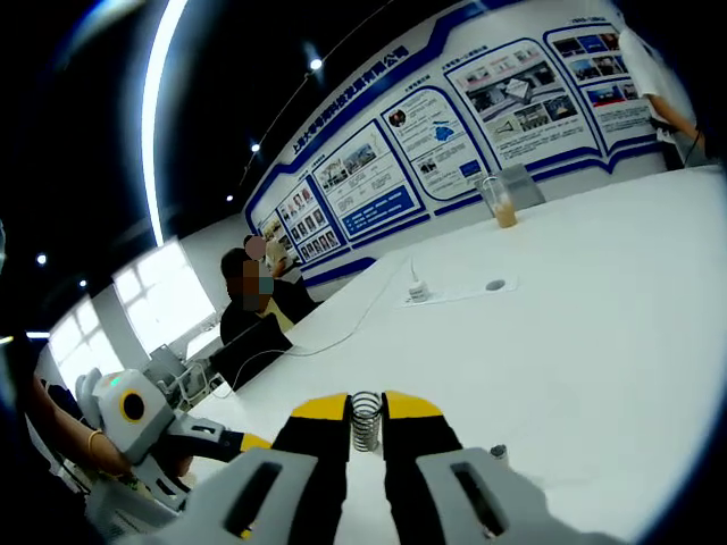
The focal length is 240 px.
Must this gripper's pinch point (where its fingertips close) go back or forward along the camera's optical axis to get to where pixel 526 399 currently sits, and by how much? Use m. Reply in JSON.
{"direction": "forward", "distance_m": 0.050}

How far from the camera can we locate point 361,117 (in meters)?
2.037

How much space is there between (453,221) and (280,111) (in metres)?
2.535

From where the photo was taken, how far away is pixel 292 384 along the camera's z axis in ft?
1.447

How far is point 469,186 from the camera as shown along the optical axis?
1.861m

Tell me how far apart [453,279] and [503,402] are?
37.5cm

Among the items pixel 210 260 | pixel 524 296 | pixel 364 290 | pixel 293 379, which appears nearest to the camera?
pixel 524 296

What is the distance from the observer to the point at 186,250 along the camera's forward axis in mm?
3627

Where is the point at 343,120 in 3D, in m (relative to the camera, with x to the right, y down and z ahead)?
(-0.261, -1.742, 2.170)

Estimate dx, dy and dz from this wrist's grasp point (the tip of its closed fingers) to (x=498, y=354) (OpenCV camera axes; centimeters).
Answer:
(15.8, 3.0, 13.1)

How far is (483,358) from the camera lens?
0.266 m

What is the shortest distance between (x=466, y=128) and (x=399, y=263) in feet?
5.051

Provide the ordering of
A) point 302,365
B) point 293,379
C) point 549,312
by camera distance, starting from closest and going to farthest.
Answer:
point 549,312, point 293,379, point 302,365

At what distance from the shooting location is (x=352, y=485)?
0.175 metres

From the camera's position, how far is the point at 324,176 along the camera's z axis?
8.978ft

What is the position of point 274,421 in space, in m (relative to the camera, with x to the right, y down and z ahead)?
(-0.160, 0.242, 0.336)

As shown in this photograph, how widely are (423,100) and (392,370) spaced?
220.3 centimetres

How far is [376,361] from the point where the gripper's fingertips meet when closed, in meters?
0.272

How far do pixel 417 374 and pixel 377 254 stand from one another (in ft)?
8.750

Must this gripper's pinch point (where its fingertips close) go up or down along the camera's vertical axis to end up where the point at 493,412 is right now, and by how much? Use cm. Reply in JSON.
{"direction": "down", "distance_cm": 6.9}

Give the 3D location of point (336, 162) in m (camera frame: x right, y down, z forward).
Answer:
(-0.359, -1.374, 2.527)

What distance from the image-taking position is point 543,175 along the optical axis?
1401 millimetres

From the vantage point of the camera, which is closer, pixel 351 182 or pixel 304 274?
pixel 351 182

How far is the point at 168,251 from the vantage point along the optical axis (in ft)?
10.950

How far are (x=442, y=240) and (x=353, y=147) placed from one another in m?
1.907

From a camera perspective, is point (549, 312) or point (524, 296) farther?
point (524, 296)

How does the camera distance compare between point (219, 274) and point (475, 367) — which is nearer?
point (475, 367)
